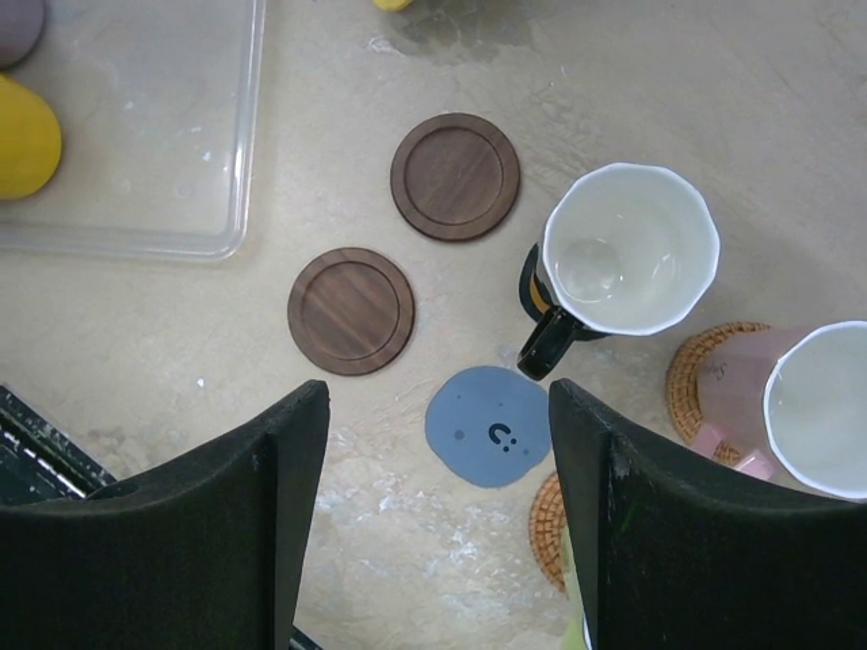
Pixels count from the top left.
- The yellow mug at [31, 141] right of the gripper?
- No
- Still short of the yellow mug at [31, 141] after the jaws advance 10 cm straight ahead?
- Yes
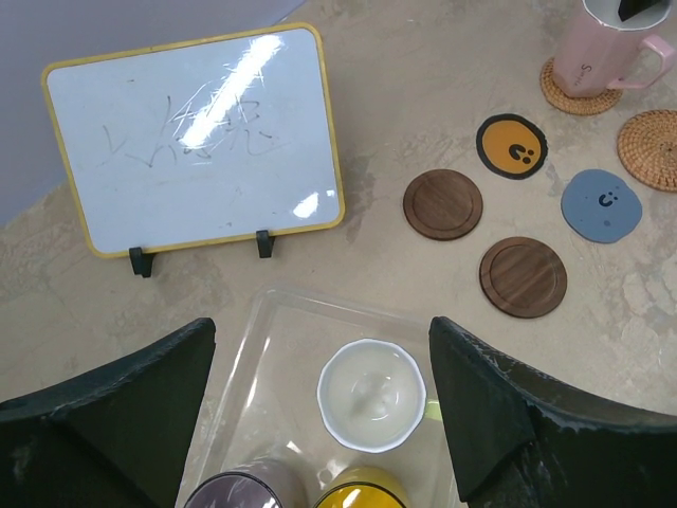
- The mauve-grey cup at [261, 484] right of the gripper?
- No
